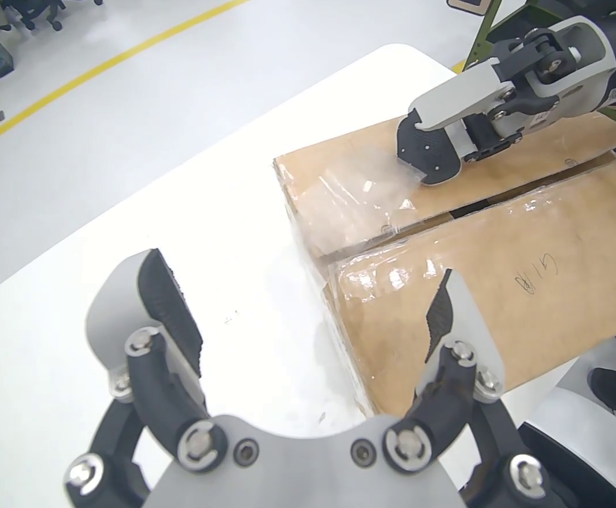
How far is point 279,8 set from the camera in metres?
1.75

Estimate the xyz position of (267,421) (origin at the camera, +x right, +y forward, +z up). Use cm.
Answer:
(-4.8, 31.8, -19.7)

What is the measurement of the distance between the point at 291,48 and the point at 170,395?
6.357 feet

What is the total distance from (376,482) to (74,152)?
6.161 ft

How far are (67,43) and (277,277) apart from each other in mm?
2689

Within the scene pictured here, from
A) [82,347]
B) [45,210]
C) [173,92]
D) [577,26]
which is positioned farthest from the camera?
[173,92]

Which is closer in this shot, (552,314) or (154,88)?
(552,314)

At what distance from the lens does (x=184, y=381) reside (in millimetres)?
83

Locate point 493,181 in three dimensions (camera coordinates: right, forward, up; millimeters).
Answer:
(154, 225, 60)

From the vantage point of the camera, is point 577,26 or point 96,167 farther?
point 96,167

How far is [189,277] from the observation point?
0.40 metres

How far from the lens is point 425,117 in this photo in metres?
0.17

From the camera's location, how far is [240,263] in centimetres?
39.9

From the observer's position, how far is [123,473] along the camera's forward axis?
0.211 feet

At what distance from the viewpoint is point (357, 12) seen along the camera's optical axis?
1.69 metres

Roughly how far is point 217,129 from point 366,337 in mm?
1438

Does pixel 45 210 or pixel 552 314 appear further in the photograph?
pixel 45 210

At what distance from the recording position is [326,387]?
1.076 feet

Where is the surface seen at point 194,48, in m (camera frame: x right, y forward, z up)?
(-0.694, 1.642, 1.253)

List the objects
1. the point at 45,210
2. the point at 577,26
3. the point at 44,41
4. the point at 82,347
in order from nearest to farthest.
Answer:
the point at 577,26 → the point at 82,347 → the point at 45,210 → the point at 44,41

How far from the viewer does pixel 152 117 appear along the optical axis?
4.670ft

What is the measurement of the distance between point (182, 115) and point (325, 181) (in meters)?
1.50

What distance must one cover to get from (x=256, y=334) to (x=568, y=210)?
1.119 feet
